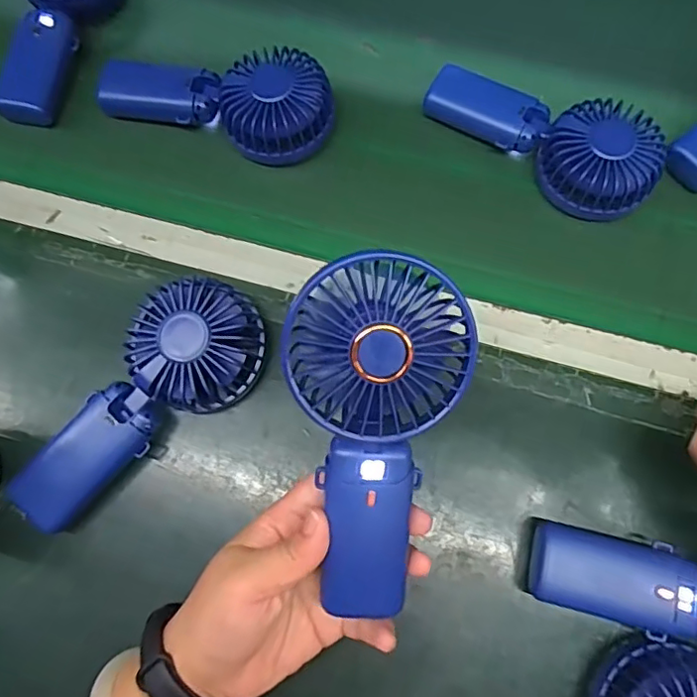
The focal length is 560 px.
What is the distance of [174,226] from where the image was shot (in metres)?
0.419

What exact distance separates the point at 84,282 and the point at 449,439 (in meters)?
0.280

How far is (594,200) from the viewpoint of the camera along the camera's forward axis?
40.3 cm

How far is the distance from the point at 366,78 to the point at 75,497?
379mm

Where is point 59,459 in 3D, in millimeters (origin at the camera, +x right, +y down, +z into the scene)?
(-177, 67, 347)

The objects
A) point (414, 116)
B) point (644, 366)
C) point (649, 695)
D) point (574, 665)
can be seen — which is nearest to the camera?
point (649, 695)

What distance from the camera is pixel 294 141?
1.354 feet

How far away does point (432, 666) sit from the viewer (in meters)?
0.348

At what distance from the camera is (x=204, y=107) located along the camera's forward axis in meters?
0.423

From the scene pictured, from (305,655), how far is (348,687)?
0.185 ft

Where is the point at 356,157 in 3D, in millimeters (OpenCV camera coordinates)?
(7, -164, 466)

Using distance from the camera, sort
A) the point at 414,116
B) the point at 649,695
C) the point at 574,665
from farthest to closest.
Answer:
1. the point at 414,116
2. the point at 574,665
3. the point at 649,695

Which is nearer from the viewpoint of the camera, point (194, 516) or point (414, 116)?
point (194, 516)

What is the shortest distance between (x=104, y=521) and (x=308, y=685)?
0.163 meters

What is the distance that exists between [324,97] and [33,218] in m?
0.235

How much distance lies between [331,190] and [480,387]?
20.9 cm

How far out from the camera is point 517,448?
379mm

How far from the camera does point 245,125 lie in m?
0.407

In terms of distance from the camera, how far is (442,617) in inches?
13.95

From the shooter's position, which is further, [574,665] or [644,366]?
[644,366]

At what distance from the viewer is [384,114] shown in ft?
1.496

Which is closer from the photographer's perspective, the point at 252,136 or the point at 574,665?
the point at 574,665

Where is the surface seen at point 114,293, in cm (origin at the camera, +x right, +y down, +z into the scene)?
(-16.6, -4.0, 39.5)
